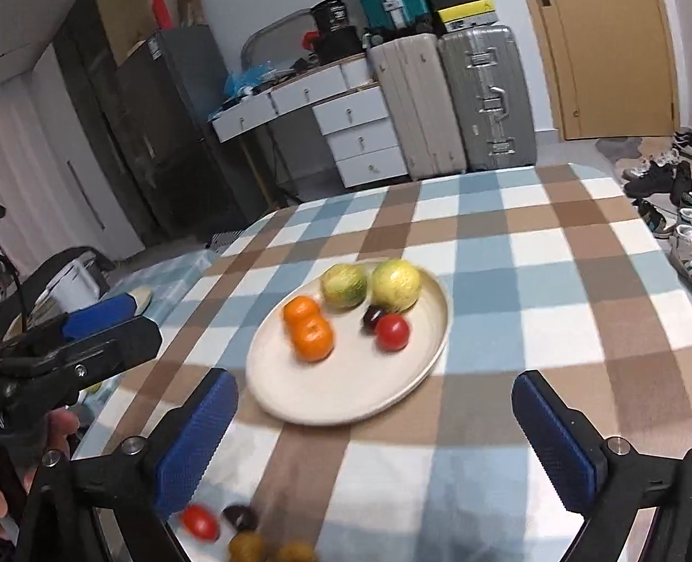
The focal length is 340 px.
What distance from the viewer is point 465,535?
0.157 m

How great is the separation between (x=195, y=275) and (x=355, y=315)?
0.789 meters

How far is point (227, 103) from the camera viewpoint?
1.942 metres

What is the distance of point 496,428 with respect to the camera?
0.683 feet

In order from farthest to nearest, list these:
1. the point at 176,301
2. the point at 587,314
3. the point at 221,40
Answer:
the point at 221,40 → the point at 176,301 → the point at 587,314

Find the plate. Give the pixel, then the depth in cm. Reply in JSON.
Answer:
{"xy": [349, 391], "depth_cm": 28.5}

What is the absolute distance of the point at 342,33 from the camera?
5.302ft

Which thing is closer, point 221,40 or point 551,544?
point 551,544

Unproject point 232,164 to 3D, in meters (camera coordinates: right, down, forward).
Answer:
(-0.808, -0.807, 2.180)

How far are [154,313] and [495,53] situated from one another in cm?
195.5

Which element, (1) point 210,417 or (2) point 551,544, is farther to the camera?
(2) point 551,544

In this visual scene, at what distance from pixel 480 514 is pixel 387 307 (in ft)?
0.676

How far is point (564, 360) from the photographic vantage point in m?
0.224

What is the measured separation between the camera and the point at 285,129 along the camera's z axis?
2328 millimetres

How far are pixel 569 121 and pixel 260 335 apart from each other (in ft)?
8.299

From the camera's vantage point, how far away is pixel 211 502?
0.235 m

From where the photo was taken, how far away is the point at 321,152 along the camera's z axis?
7.933 feet

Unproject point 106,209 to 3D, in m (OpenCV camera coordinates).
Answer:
(-2.417, -0.702, 2.723)
